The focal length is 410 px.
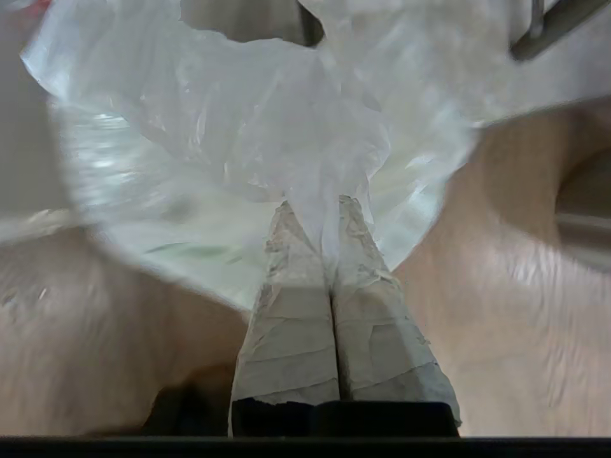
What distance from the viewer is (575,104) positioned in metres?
0.742

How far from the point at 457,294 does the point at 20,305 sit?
2.919ft

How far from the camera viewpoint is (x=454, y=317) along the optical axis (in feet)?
2.550

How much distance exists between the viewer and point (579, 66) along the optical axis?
0.738 m

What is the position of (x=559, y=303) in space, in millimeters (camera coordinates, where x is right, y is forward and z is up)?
(461, 766, -135)

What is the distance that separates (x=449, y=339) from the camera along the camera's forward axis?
780 mm

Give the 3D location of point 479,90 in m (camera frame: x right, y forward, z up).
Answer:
(0.310, 0.750, 0.249)

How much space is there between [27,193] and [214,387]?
55.9 cm

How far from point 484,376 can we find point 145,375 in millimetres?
664

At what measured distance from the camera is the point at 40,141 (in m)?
0.814

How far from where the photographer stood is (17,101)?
813 mm

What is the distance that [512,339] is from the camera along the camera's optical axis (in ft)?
2.540

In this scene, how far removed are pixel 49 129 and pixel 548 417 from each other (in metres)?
1.120

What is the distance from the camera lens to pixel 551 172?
2.464 ft

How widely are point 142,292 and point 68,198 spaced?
0.247 meters

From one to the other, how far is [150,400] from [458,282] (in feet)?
2.154

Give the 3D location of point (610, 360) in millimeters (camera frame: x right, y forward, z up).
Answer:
(548, 763, -237)

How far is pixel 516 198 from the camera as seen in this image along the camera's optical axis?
758 millimetres
